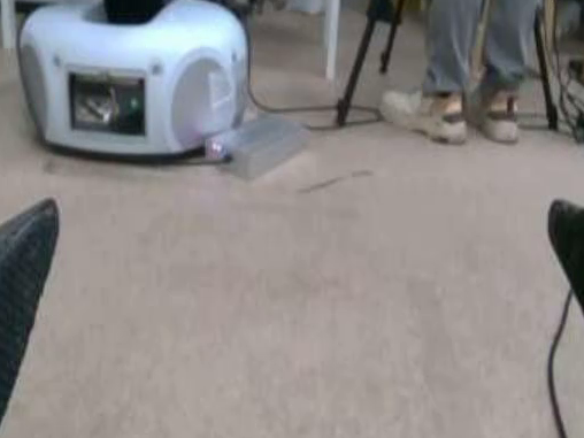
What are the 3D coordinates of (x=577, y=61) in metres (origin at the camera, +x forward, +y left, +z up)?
(2.212, -1.097, 0.457)

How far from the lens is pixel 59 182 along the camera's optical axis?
1.04 m

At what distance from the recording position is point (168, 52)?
1.07 metres

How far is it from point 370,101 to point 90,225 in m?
0.92

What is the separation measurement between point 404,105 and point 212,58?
553mm

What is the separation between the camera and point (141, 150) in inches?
43.55

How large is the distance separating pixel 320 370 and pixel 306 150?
621 mm

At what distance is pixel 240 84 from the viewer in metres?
1.24

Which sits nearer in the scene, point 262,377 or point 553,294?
point 262,377

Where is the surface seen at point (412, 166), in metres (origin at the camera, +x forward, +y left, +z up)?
(1.298, -0.271, 0.091)

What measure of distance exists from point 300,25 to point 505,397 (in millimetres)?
1689

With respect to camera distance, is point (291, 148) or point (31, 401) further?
point (291, 148)

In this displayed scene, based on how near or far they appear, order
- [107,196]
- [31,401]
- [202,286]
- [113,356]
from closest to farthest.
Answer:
[31,401]
[113,356]
[202,286]
[107,196]

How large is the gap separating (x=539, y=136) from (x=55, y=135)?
1.23 metres

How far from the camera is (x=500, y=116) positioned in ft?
4.90

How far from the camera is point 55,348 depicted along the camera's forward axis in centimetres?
69.6

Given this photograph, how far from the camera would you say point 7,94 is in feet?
4.47

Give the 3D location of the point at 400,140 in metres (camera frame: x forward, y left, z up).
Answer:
(1.403, -0.266, 0.146)

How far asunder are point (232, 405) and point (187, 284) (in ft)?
0.70

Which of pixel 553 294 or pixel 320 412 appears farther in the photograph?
pixel 553 294

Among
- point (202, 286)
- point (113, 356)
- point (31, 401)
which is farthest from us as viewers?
point (202, 286)

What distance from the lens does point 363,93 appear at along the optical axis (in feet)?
5.44

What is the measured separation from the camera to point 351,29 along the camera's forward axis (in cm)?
223.0
